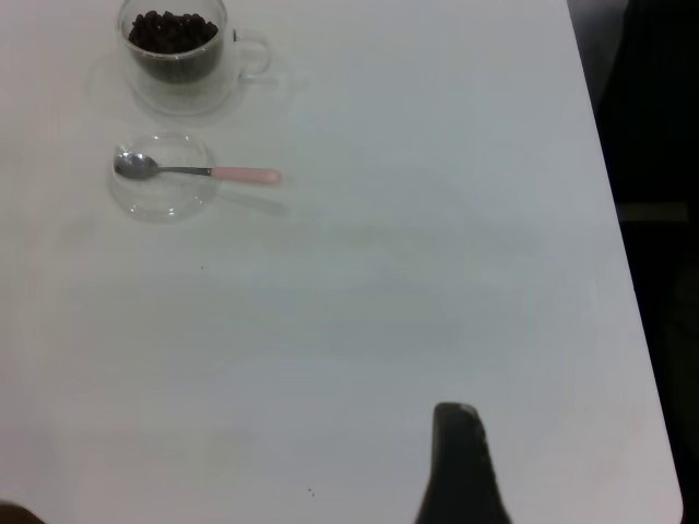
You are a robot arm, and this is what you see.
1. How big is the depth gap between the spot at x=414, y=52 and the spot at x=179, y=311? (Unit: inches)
The gap is 5.4 inches.
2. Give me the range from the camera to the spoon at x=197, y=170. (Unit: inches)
That's 21.7 inches.
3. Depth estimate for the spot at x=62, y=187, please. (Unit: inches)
Close to 21.1 inches.
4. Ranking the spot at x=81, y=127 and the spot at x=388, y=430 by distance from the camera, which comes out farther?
the spot at x=81, y=127
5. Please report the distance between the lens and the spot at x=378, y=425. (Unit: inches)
18.1 inches or so.
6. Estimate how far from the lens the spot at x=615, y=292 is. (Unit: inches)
Somewhere near 20.6 inches.
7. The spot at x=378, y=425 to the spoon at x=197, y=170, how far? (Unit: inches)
Around 10.1 inches.
